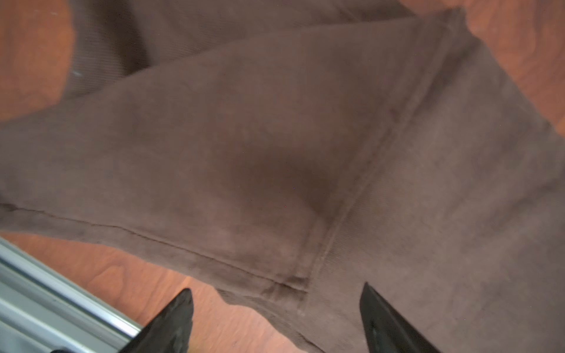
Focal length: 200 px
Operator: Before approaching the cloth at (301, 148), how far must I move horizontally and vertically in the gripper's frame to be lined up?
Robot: 0.018 metres right / 0.046 metres up
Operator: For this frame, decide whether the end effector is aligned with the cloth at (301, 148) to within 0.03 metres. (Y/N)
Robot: N
